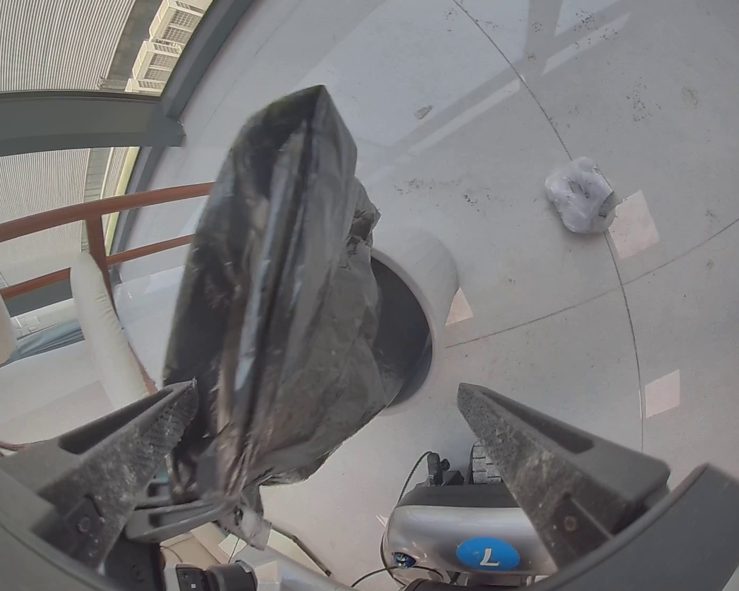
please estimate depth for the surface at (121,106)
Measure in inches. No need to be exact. 21 in
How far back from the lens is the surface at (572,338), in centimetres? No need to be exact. 42 cm
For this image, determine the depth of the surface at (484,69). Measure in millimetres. 330 mm
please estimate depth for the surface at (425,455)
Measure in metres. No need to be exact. 0.64 m
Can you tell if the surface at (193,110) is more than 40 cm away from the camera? yep
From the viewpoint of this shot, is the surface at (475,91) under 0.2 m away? nope
